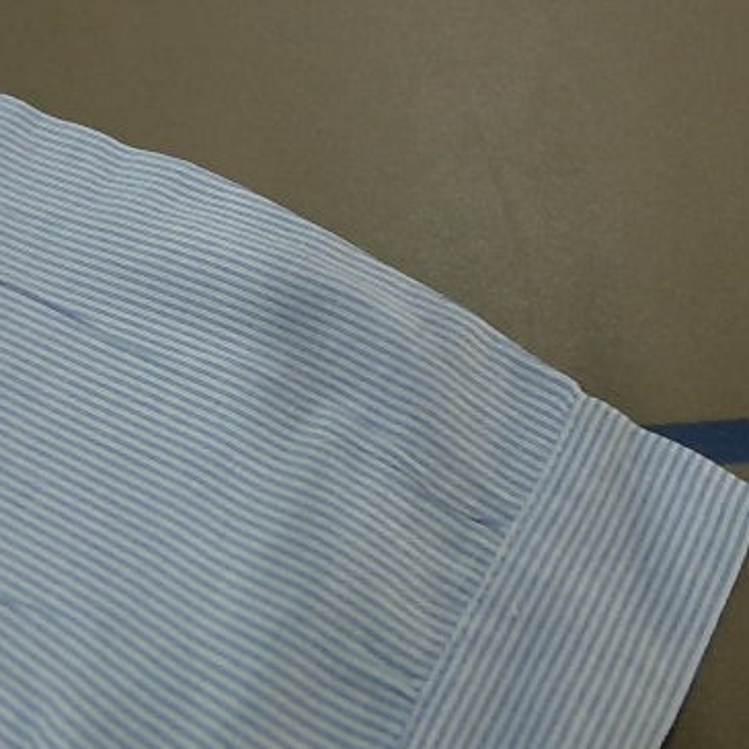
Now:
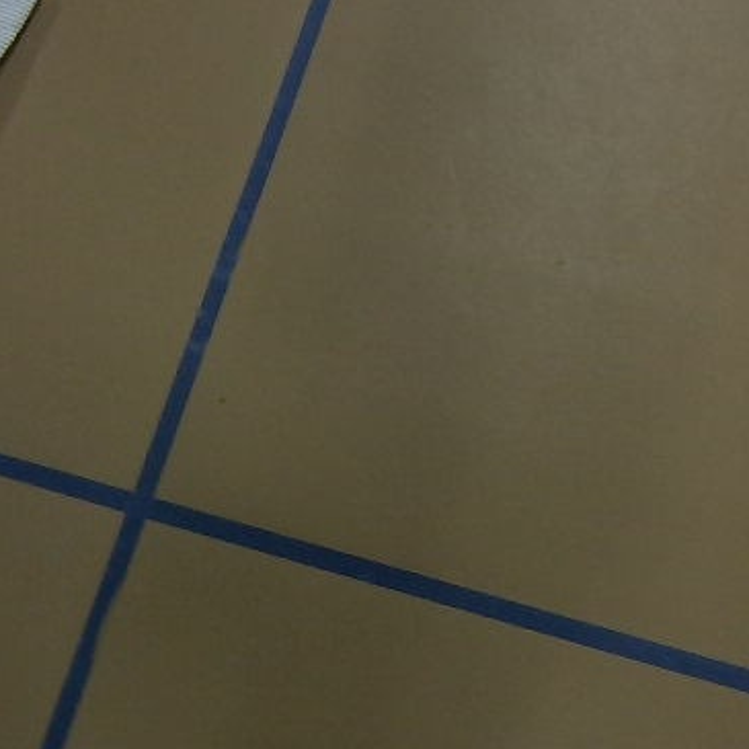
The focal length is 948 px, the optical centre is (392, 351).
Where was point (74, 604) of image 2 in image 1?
out of view
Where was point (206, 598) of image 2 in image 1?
out of view
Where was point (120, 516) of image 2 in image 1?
out of view
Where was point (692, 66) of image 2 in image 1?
out of view
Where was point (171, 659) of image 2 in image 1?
out of view
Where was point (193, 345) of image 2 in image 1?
out of view
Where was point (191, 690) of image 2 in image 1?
out of view
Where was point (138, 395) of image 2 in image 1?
out of view
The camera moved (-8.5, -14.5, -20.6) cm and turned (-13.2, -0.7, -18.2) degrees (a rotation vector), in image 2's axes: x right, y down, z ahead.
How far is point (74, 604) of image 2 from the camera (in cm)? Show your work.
Same point in image 1: out of view, so can't triangulate
Depth ≈ 42.5 cm
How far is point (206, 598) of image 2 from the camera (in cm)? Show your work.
Same point in image 1: out of view, so can't triangulate
Depth ≈ 42.5 cm
